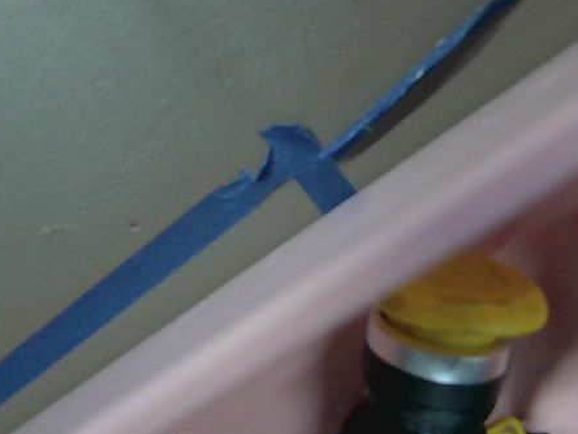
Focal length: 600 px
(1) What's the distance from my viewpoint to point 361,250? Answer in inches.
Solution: 5.6 inches, roughly.
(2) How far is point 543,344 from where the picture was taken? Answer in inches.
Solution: 5.6 inches, roughly.
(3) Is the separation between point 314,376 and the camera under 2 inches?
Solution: no
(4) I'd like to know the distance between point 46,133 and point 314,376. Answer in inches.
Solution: That's roughly 3.5 inches.
